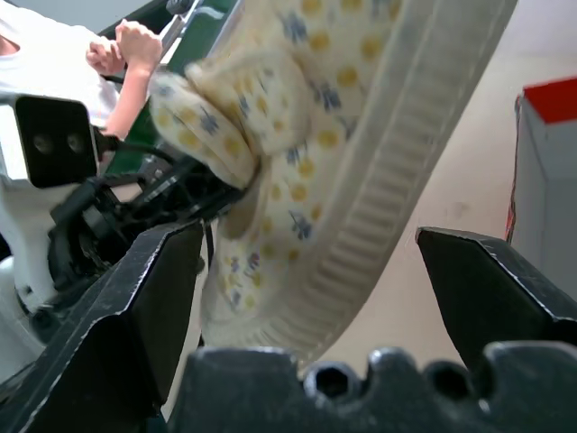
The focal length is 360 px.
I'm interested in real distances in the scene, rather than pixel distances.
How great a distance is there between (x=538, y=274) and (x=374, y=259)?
4.7cm

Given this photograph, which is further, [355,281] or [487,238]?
[355,281]

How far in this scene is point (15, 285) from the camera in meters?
0.15

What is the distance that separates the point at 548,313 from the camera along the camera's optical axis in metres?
0.06

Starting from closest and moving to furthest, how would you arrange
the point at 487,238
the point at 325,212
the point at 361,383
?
the point at 361,383 → the point at 487,238 → the point at 325,212

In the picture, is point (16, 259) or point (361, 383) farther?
point (16, 259)

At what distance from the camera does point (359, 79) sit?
3.79 inches

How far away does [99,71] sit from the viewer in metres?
0.91

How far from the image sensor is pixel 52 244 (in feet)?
0.45

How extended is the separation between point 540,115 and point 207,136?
0.14m

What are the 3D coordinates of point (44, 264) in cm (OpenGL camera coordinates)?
(-9.6, -2.0, -14.1)

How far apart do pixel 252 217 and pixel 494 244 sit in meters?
0.08

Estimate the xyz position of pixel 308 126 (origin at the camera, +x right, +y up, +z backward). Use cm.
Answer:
(0.7, 2.7, -10.8)

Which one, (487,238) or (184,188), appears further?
(184,188)

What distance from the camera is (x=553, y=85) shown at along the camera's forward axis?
0.14 m

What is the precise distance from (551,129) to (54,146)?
0.21 meters

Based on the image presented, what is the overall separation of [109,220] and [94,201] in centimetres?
1.1

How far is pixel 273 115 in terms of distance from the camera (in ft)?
0.36

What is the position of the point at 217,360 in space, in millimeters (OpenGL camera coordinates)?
(-10, -21, -51)

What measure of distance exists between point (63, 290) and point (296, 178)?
10.3 centimetres

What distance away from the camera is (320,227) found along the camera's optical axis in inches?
4.35

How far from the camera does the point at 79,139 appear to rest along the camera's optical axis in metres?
0.16

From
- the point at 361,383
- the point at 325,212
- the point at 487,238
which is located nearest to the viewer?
the point at 361,383
